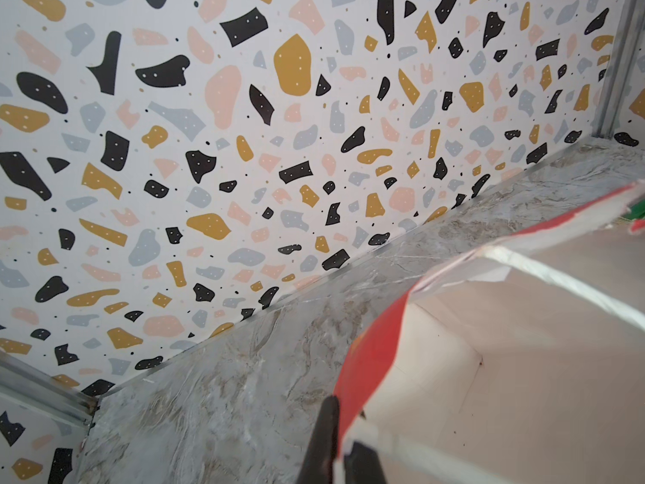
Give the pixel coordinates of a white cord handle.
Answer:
[615,307]

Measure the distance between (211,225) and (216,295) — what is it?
0.14 metres

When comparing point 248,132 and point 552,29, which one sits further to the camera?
point 552,29

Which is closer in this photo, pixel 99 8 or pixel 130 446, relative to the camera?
pixel 99 8

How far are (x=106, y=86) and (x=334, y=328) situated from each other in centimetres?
42.2

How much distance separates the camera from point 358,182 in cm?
51.9

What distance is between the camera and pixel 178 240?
47.2 centimetres

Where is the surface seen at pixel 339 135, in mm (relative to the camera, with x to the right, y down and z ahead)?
(29, -159, 469)

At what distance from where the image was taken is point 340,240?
1.870ft

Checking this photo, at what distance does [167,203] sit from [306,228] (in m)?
0.22

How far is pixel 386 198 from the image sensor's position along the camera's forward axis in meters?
0.55

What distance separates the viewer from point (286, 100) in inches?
16.63

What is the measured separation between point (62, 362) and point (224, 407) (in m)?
0.30

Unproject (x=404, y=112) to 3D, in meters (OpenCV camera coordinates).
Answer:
(0.140, -0.203, 0.480)

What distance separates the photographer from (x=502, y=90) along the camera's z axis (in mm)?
512

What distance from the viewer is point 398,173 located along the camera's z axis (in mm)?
534

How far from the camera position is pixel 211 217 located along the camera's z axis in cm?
47.0

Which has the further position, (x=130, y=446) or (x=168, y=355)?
(x=168, y=355)
